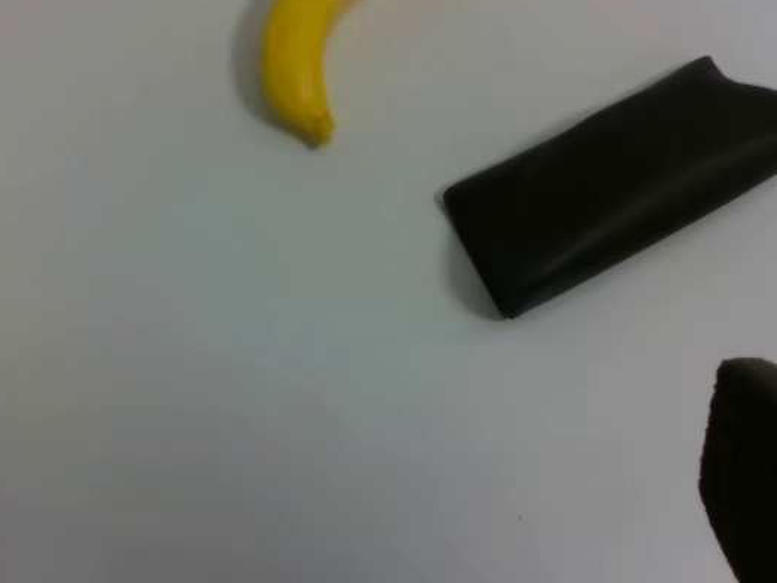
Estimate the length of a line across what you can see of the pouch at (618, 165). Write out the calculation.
Actual span ≈ 6.6 cm
Edge pixels: (592, 115), (657, 241)
Span in the image = √((657 - 592)² + (241 - 115)²) = 142 px
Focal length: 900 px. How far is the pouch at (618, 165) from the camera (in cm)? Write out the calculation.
Distance = focal length × actual span / span in the image = 900 × 6.6 / 142 = 41.8 cm
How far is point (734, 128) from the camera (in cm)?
41.7
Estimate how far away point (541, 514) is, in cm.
38.0
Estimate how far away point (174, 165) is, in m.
0.437
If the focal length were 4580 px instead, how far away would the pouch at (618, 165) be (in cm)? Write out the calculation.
Distance = focal length × actual span / span in the image = 4580 × 6.6 / 142 = 212.9 cm
